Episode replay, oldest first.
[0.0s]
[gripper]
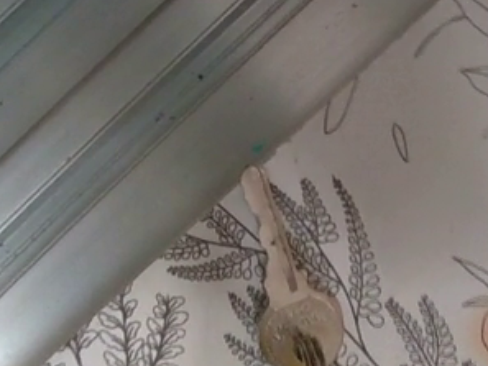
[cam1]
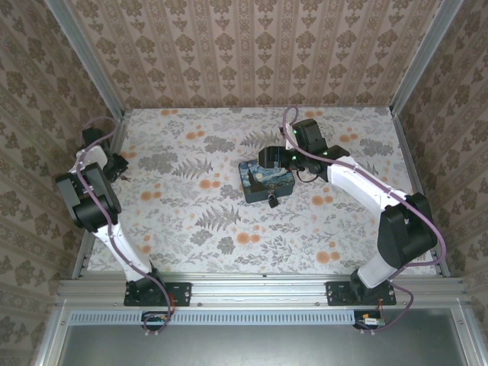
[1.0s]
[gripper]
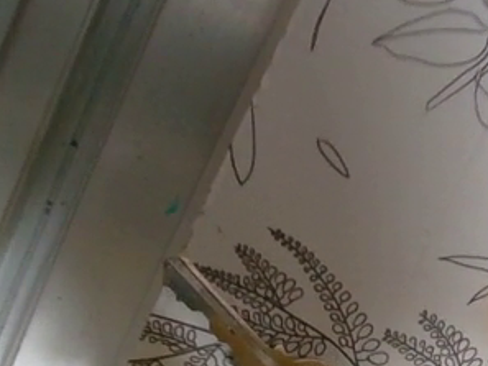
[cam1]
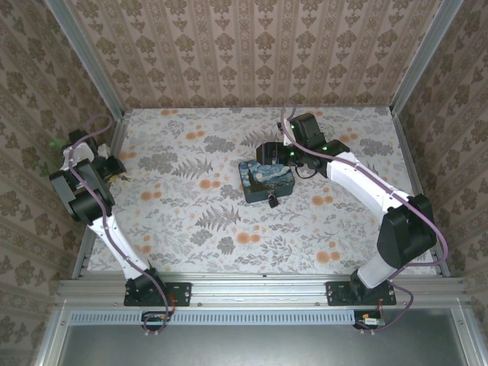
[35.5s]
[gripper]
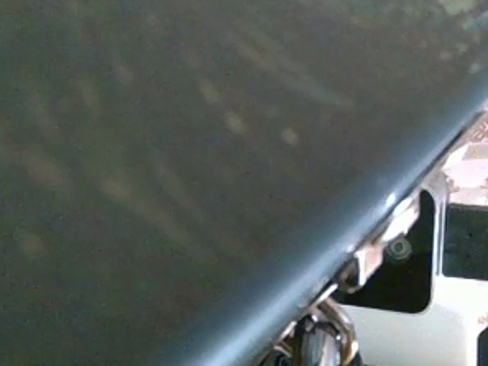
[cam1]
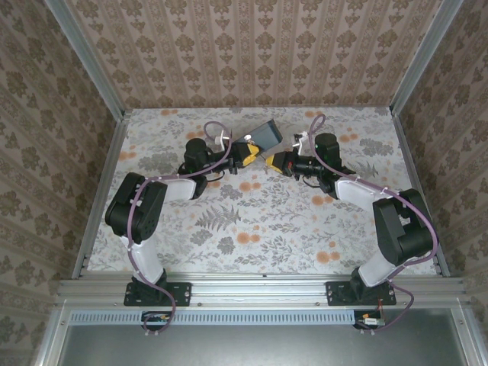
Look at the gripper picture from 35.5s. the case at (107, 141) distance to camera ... 5.9 centimetres
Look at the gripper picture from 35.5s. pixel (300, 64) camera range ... 7.2 centimetres
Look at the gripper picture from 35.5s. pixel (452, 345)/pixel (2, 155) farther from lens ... pixel (452, 345)
